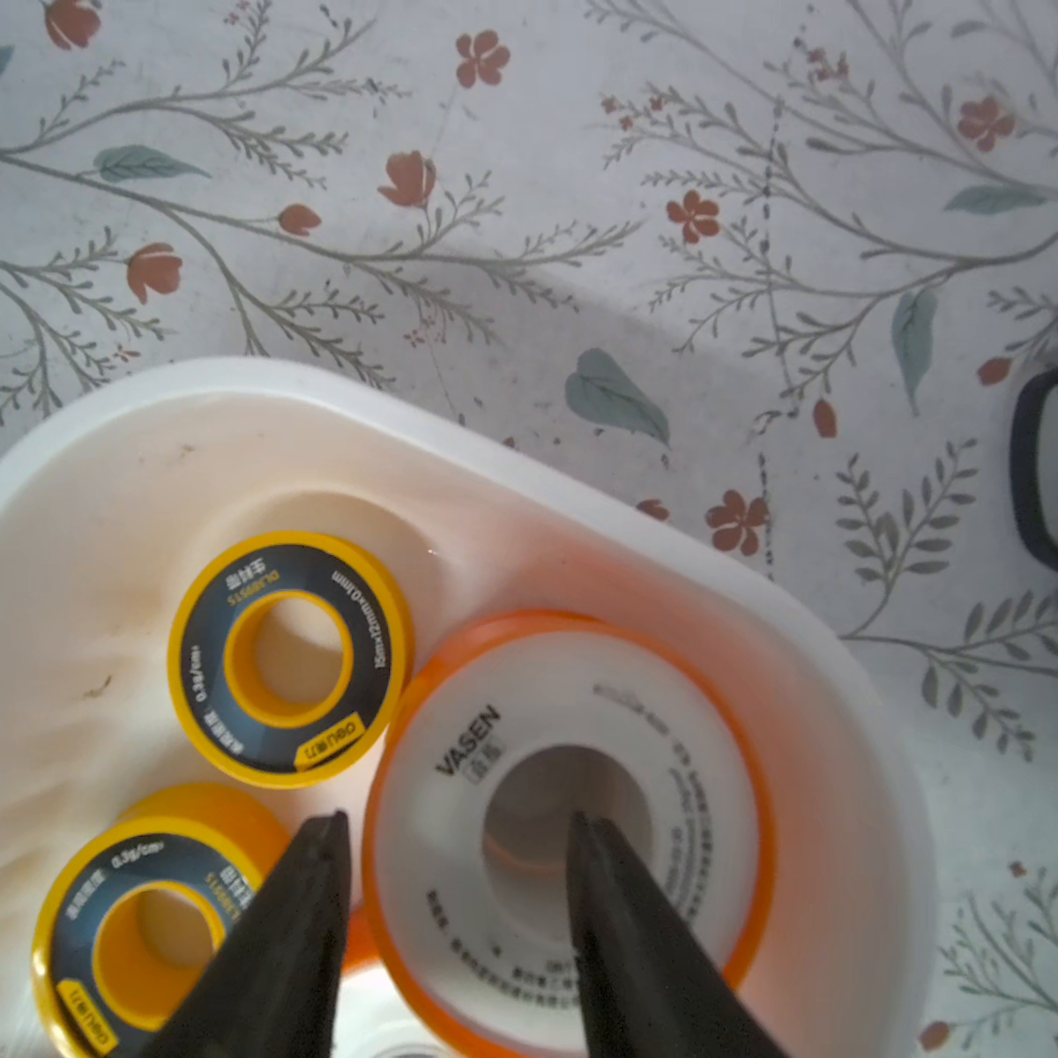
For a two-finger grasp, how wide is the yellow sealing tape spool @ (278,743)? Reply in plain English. The breadth of the yellow sealing tape spool @ (278,743) is about 55 mm.
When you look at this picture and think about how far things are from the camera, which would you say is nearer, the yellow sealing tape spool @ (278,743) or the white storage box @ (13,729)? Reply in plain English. The yellow sealing tape spool @ (278,743) and the white storage box @ (13,729) differ in depth, and the closer of them is the white storage box.
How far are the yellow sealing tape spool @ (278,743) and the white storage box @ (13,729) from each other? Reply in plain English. Taking depth into account, the yellow sealing tape spool @ (278,743) and the white storage box @ (13,729) are 51 mm apart.
